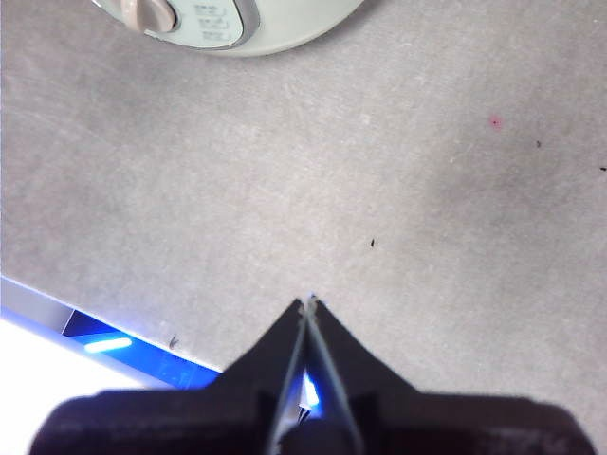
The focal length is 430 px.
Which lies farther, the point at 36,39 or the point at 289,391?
the point at 36,39

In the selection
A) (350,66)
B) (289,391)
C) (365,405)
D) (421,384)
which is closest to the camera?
(365,405)

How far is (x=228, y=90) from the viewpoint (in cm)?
33.4

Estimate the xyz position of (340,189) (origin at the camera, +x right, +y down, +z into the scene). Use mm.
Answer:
(23, -29, 329)

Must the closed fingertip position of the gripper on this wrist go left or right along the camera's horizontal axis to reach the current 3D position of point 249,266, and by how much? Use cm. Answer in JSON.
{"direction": "left", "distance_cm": 4.7}

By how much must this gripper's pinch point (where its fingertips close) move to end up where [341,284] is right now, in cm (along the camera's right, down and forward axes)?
(2.2, 1.5, 20.0)

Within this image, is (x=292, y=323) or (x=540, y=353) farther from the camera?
(x=540, y=353)

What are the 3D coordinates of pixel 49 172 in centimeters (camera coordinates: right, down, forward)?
(-19.8, -4.0, 32.5)

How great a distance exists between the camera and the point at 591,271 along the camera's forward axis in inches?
12.79

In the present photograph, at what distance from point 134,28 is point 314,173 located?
0.15 m

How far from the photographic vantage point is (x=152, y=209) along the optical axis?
325 millimetres

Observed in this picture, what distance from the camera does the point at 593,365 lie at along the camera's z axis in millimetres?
319

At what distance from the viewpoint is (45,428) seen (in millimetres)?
52

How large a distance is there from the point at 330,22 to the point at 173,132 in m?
0.14

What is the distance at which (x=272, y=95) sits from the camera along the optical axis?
334 millimetres

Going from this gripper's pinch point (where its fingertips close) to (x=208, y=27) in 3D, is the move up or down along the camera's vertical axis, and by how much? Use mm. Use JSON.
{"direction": "up", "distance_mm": 149}

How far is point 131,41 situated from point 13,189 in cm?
14.4

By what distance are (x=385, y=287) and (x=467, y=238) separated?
0.07 meters

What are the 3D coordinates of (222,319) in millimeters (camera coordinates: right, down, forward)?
(-66, 70, 319)

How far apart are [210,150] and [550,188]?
0.863 feet

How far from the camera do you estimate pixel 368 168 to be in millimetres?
330

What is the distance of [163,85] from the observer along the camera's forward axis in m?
0.33

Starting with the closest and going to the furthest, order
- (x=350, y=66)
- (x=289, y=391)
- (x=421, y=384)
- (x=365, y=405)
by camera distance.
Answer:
(x=365, y=405)
(x=289, y=391)
(x=421, y=384)
(x=350, y=66)

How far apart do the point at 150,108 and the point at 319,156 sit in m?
0.14

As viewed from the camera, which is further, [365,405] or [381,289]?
[381,289]

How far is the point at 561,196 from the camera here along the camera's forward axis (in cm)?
32.9

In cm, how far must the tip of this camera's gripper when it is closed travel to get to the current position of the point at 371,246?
20.8
